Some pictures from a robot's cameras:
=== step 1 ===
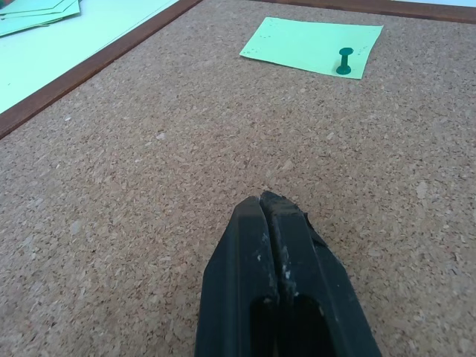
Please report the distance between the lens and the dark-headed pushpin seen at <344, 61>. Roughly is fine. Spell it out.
One hundred fifty-three millimetres
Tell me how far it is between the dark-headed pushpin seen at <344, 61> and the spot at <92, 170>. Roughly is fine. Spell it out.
One hundred thirty-six millimetres
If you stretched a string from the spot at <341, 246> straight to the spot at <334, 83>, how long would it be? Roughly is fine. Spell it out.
Ninety-two millimetres
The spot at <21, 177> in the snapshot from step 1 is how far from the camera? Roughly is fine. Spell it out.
One hundred thirty millimetres
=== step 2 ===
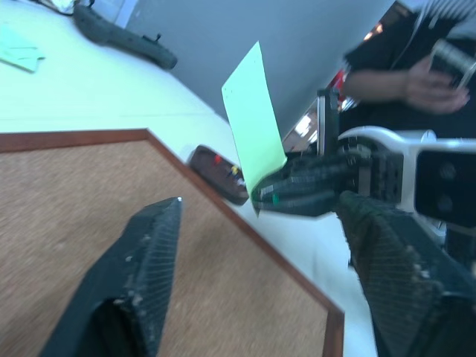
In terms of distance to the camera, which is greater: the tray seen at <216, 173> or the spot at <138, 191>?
The tray seen at <216, 173>
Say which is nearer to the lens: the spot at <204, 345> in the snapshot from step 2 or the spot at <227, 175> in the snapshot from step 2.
The spot at <204, 345> in the snapshot from step 2
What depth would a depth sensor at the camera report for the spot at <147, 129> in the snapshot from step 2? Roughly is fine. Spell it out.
Three hundred forty-two millimetres
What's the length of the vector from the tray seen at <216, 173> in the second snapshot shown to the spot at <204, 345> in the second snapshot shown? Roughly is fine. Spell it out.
Two hundred thirty-two millimetres
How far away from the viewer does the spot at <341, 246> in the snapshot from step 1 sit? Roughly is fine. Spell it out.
Ninety-six millimetres
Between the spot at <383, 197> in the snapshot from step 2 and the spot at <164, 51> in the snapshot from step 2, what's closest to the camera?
The spot at <383, 197> in the snapshot from step 2
